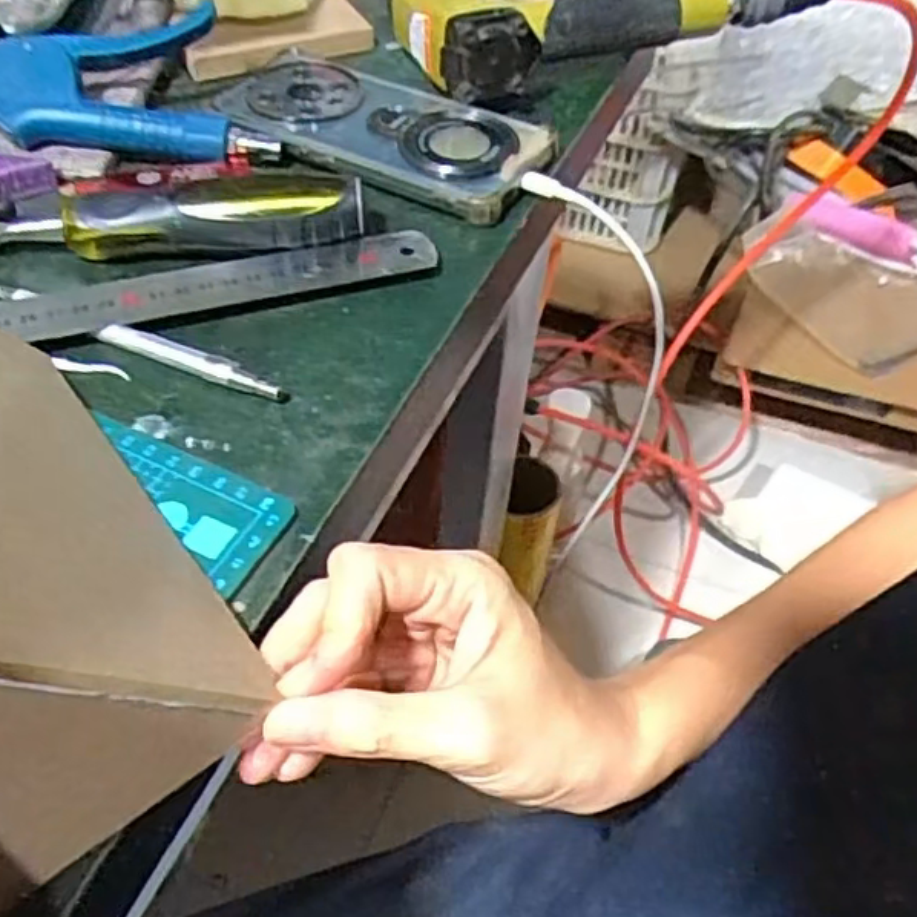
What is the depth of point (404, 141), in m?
0.444
